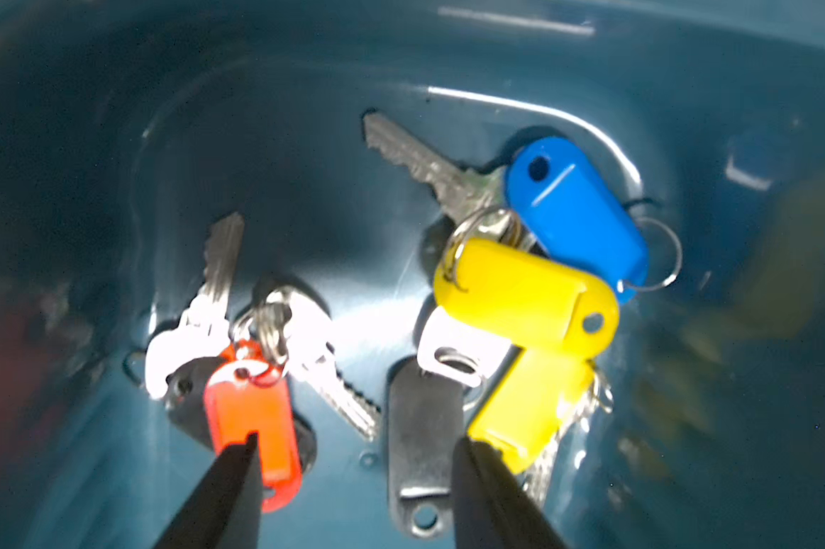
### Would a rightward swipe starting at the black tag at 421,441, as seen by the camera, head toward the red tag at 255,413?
no

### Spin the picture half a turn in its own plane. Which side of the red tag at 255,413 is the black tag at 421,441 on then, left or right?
left

